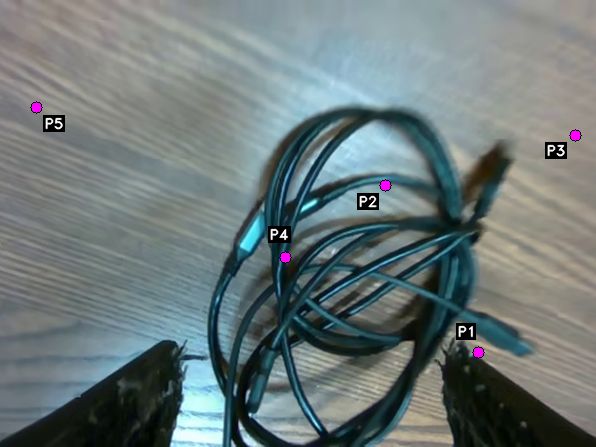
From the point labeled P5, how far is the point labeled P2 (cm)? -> About 17.4cm.
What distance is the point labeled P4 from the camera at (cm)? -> About 20.5cm.
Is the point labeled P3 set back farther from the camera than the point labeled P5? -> Yes.
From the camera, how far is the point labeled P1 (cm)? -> About 24.6cm.
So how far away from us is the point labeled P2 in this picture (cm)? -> About 22.1cm.
